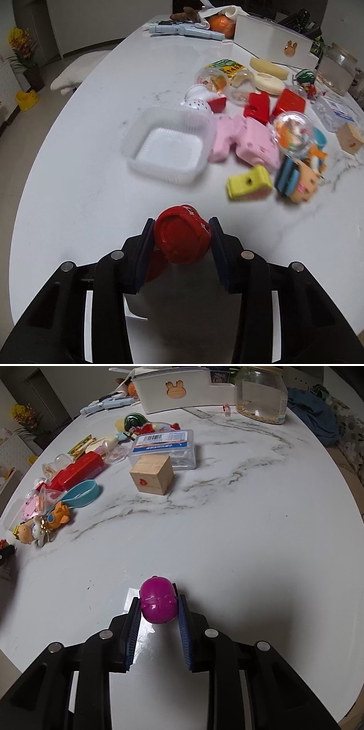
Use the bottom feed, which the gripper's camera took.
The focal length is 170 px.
- Tell me the width of the magenta egg-shaped capsule near column 156, row 590 in the real world. Use a full sentence.
- The magenta egg-shaped capsule near column 156, row 590 is approximately 0.024 m in width.
- How far off is the wooden cube near column 152, row 477 from whoever took this picture? Use a full sentence.
- In this image, the depth of the wooden cube near column 152, row 477 is roughly 0.167 m.
- In this picture, how far from the camera is the magenta egg-shaped capsule near column 156, row 590? Use a full sentence.
- In camera coordinates, the magenta egg-shaped capsule near column 156, row 590 has a depth of 0.113 m.
